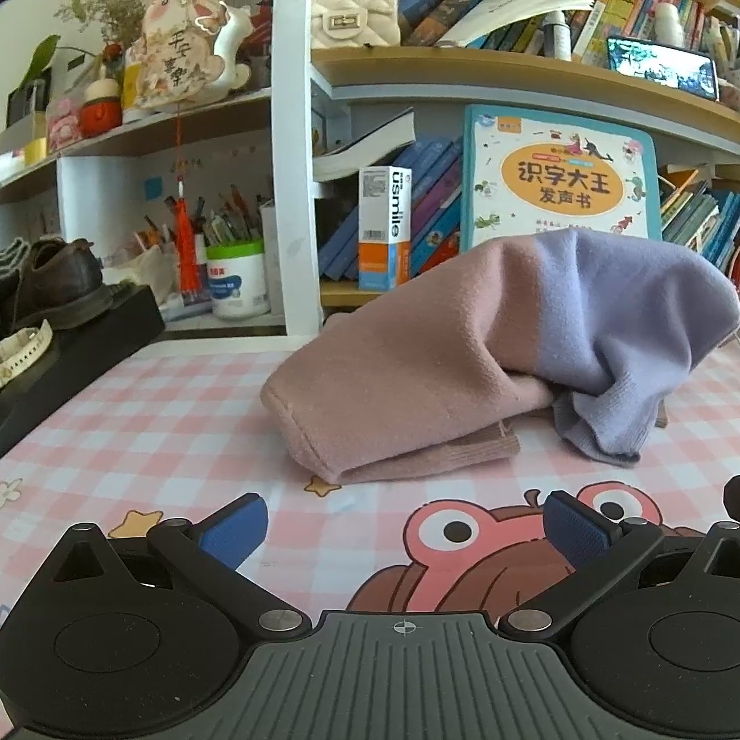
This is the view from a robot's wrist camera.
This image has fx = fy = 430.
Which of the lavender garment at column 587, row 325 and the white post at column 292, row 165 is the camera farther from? My answer is the white post.
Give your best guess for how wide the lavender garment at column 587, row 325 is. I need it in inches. 5.1 inches wide.
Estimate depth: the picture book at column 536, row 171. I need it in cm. It's 42.4 centimetres away.
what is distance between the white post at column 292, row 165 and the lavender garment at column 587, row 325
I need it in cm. approx 33.2 centimetres
